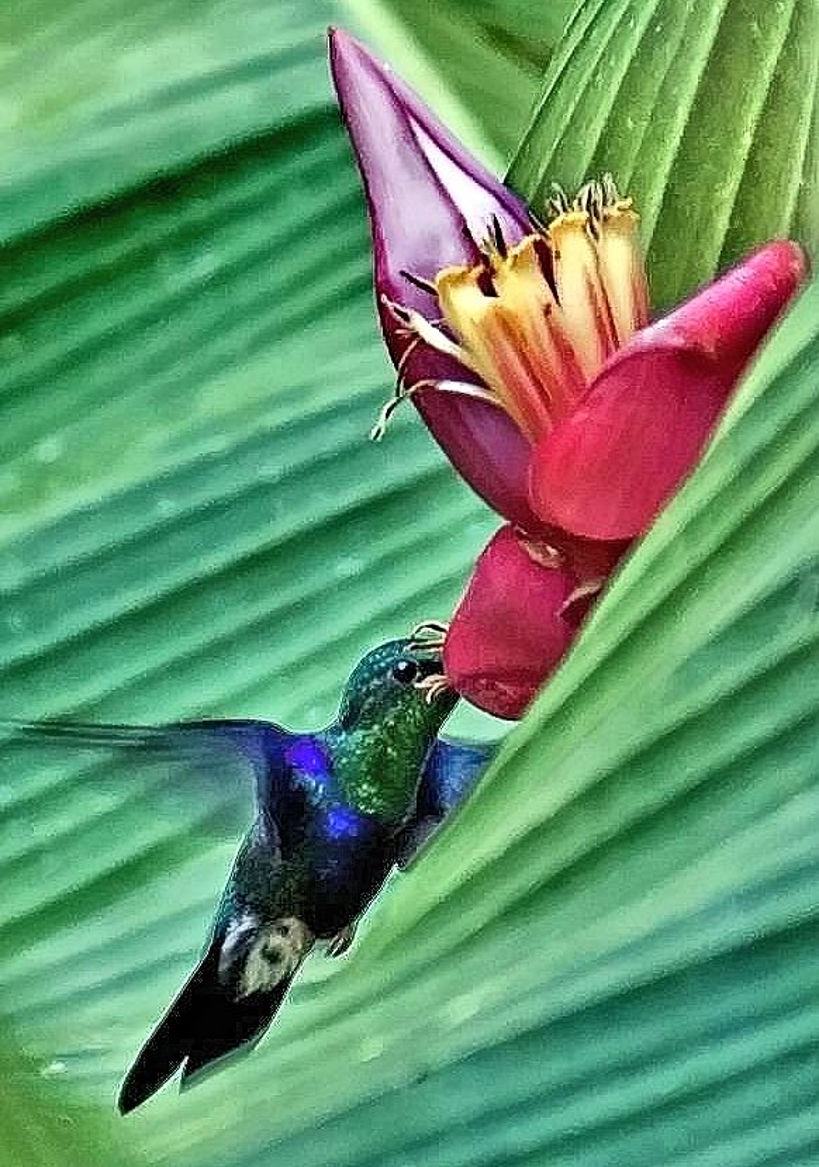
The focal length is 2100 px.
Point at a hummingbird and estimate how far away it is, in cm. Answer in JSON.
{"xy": [304, 841], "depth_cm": 33.8}
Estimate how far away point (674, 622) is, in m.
0.326
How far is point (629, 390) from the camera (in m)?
0.321
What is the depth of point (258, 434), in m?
0.338
